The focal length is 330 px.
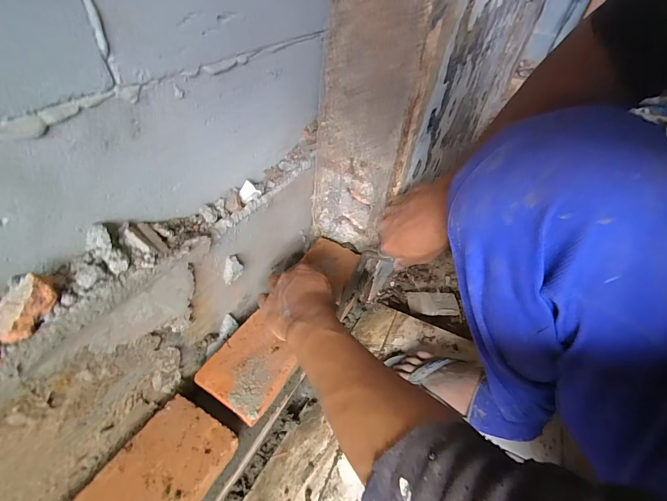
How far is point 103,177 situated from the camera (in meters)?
0.268

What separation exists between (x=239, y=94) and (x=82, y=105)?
0.525ft

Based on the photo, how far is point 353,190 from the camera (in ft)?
1.694

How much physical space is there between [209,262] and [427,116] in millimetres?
331

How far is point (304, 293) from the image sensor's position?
38.1 cm

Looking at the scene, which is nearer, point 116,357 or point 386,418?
point 386,418

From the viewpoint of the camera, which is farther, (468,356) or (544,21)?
(544,21)

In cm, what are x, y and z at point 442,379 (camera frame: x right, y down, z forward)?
(16.5, 19.6, 50.9)

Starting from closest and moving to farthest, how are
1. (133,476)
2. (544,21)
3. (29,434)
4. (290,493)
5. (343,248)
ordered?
(29,434), (133,476), (290,493), (343,248), (544,21)

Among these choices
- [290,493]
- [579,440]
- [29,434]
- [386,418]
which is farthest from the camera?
[290,493]

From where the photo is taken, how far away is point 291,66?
0.422 meters

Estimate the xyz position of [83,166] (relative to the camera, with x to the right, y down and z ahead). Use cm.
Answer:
(-18.9, -6.3, 25.3)

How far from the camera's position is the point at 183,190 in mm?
350

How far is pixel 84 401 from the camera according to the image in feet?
0.979

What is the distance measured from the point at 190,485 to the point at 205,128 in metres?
0.354

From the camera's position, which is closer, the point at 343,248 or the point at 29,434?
the point at 29,434

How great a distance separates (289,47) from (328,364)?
1.185 feet

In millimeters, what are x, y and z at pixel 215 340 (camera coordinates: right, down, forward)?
(-155, 119, 442)

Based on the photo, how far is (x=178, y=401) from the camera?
15.00 inches

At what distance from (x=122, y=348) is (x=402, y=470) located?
0.269m

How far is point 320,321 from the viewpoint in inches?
13.10

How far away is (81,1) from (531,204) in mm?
310

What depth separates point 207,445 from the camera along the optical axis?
35.4 centimetres
